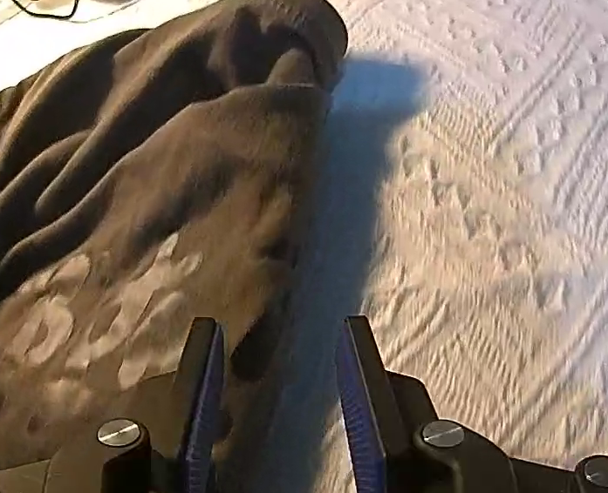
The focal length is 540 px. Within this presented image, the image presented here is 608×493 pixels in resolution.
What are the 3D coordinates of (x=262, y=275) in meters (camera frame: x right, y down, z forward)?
(-0.012, 0.009, 0.158)

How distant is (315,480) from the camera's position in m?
0.139

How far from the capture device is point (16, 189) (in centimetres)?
19.5

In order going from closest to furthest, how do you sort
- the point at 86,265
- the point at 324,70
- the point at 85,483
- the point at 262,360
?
the point at 85,483, the point at 262,360, the point at 86,265, the point at 324,70

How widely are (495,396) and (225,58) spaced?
0.506 ft

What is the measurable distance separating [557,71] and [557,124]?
32 millimetres

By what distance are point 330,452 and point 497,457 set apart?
0.076 m

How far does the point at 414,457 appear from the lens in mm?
78

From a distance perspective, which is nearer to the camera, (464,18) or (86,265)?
(86,265)

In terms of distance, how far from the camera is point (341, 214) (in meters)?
0.188

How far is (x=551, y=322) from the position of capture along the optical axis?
14.5 centimetres

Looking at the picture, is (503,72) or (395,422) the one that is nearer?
(395,422)

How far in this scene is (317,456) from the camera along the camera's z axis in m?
0.143

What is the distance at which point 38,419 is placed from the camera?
5.85 inches

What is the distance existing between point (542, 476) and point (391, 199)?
0.123 m

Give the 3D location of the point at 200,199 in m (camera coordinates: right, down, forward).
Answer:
(-0.035, -0.015, 0.179)

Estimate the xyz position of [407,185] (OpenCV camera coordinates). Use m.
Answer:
(0.037, -0.021, 0.187)

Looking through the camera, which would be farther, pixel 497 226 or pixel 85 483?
pixel 497 226

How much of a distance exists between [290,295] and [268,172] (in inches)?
1.60

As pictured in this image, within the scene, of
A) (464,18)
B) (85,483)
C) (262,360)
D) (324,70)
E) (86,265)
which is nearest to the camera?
(85,483)

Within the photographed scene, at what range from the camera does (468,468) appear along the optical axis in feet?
0.238

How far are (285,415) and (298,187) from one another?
0.236 ft

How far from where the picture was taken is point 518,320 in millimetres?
149
